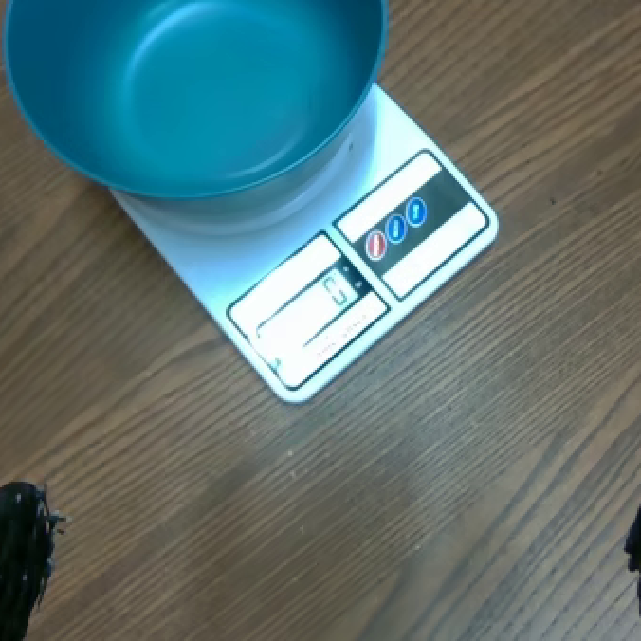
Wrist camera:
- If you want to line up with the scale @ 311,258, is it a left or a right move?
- Left.
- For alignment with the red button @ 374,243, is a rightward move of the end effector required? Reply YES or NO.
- YES.
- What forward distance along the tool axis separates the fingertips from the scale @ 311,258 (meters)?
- 0.234 meters.
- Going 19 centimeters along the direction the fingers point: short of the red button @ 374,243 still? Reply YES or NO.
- YES.
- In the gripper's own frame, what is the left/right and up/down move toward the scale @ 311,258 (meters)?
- Left: 0.020 meters, down: 0.052 meters.
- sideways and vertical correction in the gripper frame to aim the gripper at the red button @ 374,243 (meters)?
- Right: 0.014 meters, down: 0.046 meters.
